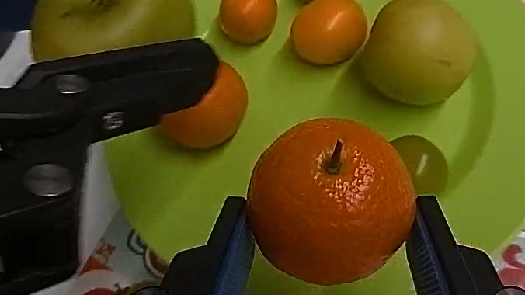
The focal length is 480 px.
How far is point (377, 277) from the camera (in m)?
0.164
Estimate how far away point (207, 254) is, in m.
0.090
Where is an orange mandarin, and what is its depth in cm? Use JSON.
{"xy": [332, 210], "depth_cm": 9.7}
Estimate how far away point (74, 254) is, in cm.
6.3
